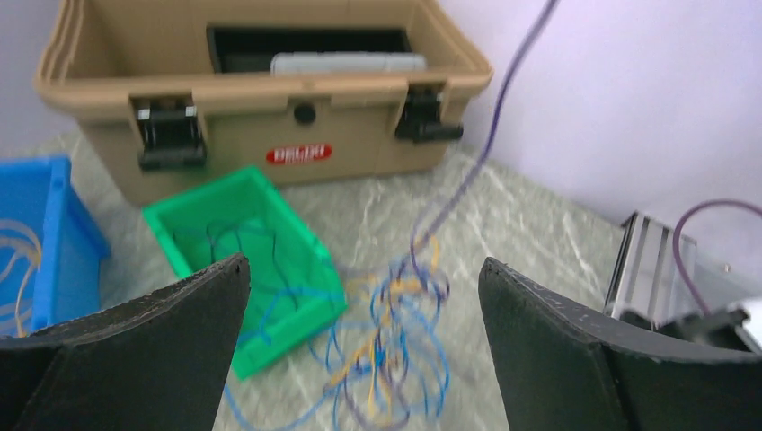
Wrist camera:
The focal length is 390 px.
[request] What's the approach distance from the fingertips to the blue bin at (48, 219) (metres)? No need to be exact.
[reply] 0.11 m
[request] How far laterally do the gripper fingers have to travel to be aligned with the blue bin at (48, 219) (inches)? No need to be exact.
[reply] left 10 in
